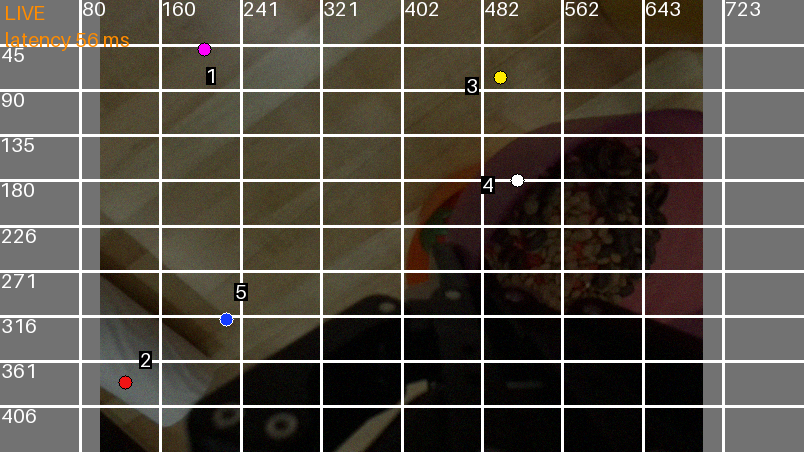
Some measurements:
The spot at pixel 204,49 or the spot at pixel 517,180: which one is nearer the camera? the spot at pixel 517,180
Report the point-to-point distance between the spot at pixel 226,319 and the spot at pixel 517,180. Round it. 10 in
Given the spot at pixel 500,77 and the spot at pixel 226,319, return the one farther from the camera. the spot at pixel 226,319
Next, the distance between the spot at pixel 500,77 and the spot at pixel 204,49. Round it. 7 in
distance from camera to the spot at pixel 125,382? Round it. 11 in
